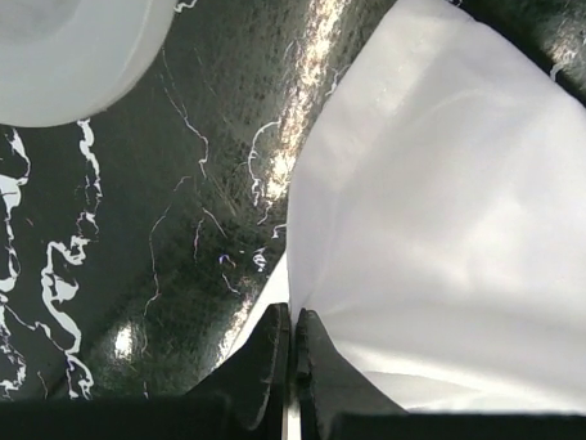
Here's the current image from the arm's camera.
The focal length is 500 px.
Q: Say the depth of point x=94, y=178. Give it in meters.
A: 0.235 m or so.
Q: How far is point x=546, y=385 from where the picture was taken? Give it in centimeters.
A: Estimated at 19.5 cm.
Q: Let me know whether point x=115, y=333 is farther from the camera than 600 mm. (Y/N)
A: N.
